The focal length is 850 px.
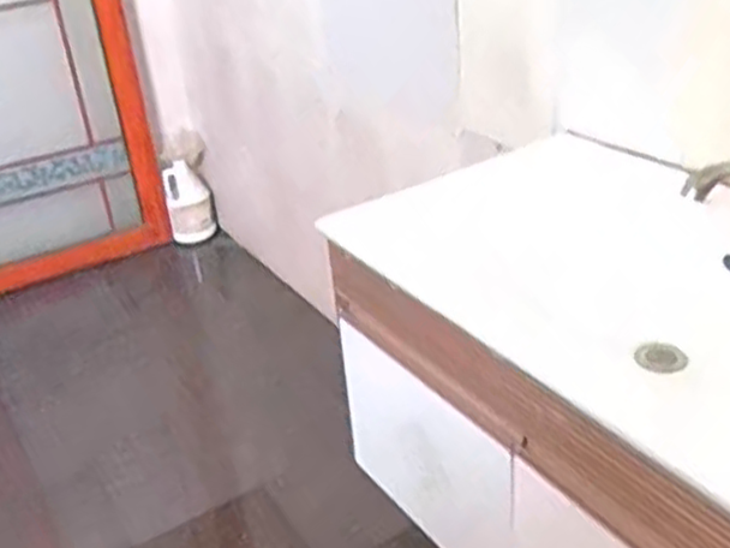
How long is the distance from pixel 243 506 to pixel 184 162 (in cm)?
126.9

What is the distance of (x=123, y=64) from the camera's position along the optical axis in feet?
7.652

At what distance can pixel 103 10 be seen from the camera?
2182mm

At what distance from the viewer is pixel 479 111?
142.9 centimetres

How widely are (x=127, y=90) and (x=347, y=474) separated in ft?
4.860

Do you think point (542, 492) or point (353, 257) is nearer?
point (542, 492)

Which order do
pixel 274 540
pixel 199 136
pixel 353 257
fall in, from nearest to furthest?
pixel 353 257 → pixel 274 540 → pixel 199 136

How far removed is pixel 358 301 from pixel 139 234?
1.409 metres

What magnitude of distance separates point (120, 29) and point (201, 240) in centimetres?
65.9

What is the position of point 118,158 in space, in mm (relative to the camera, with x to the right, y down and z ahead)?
(-676, -318, 2318)

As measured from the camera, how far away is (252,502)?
1.389 metres

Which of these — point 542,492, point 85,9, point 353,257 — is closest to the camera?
point 542,492

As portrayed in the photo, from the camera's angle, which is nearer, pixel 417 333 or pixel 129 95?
pixel 417 333

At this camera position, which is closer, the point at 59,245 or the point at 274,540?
the point at 274,540

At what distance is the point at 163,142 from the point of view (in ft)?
7.853

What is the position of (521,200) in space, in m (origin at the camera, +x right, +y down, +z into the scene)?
(0.208, -0.098, 1.128)

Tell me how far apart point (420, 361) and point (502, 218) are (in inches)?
8.71

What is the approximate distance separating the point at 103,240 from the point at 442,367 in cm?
150.3

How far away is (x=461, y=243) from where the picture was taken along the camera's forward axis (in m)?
1.116

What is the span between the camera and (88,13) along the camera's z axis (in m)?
2.193

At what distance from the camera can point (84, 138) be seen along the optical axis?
8.446 ft

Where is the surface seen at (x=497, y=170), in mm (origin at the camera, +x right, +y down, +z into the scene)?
(183, -143, 1167)

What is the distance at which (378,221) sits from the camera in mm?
1102
